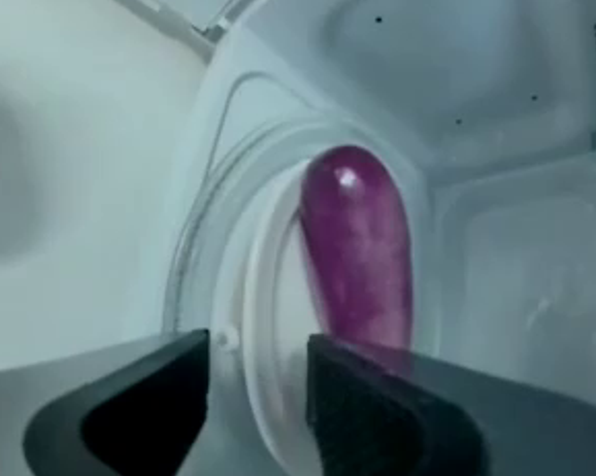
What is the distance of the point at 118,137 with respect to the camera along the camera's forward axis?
14.6 cm

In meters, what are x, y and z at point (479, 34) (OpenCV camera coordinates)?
(0.112, -0.115, 0.148)

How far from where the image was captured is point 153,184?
16.0cm

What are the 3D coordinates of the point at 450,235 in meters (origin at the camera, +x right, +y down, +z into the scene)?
(0.148, 0.001, 0.293)

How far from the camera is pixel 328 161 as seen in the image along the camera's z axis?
0.131 m

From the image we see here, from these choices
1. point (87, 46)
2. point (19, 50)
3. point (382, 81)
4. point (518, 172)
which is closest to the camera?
point (19, 50)

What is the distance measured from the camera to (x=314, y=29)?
0.149 metres

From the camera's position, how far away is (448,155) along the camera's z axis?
26.9cm

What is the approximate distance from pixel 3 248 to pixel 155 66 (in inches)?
5.30

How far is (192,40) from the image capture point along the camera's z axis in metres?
0.173

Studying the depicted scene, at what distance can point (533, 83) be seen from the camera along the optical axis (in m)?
0.176

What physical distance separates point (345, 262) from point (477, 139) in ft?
0.657

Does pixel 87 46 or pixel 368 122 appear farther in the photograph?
pixel 368 122

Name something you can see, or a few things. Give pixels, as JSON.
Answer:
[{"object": "clear glass turntable", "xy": [180, 268]}]

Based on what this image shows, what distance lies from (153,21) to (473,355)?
1.159 ft

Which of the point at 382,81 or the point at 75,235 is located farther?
the point at 382,81

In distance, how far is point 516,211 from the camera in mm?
252

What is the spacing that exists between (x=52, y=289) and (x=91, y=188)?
0.054m
